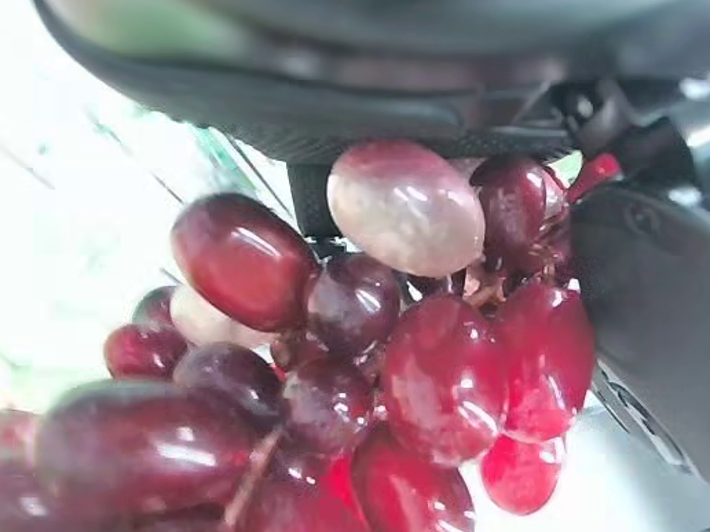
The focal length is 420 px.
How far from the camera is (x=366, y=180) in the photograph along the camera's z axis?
0.224 feet

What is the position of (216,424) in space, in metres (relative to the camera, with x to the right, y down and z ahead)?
(-0.021, 0.025, 0.067)

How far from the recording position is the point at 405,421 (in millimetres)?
64

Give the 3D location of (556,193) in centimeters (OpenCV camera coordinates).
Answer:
(4.0, -1.5, 8.0)

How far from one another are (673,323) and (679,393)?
0.017 m

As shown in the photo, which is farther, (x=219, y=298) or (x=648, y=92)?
(x=219, y=298)

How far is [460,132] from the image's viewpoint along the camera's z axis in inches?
2.48

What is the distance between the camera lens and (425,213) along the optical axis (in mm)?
68

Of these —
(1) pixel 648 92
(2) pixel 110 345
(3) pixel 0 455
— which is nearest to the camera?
(1) pixel 648 92

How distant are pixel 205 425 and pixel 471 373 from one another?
0.136 ft

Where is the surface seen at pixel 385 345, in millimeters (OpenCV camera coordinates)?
(6, 14, 72)

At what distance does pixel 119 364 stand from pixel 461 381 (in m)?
0.081

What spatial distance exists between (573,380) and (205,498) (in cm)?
6.0

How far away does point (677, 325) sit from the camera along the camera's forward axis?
0.054 meters

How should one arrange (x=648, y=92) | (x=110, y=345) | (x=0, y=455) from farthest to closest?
(x=110, y=345) → (x=0, y=455) → (x=648, y=92)

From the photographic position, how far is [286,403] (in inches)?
2.93

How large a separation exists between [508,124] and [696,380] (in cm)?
4.9

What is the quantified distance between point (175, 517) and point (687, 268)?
0.079 m

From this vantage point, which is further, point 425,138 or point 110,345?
point 110,345

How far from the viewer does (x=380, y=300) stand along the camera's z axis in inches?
2.89

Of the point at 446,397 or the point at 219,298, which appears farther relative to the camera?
the point at 219,298

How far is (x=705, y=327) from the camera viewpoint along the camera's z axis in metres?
0.050

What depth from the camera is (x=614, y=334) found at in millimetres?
65
